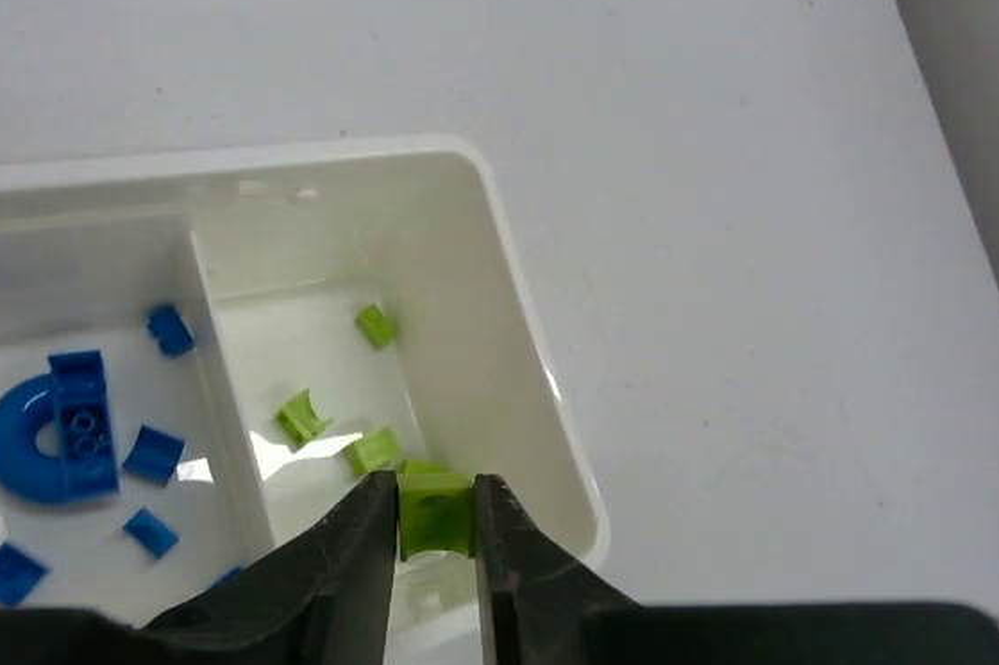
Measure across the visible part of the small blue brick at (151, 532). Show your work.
True size ≈ 1.5 cm
Edge pixels: (134, 516), (168, 548)
Size in pixels = √((168 - 134)² + (548 - 516)²) = 47 px
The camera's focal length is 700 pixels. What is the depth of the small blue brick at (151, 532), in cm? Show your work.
Distance from the camera = focal length · true size / size in pixels = 700 · 1.5 / 47 = 22.3 cm
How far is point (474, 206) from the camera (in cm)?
22.3
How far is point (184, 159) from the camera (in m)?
0.185
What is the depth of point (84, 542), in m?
0.234
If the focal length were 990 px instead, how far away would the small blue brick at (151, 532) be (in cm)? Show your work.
Distance from the camera = focal length · true size / size in pixels = 990 · 1.5 / 47 = 31.6 cm
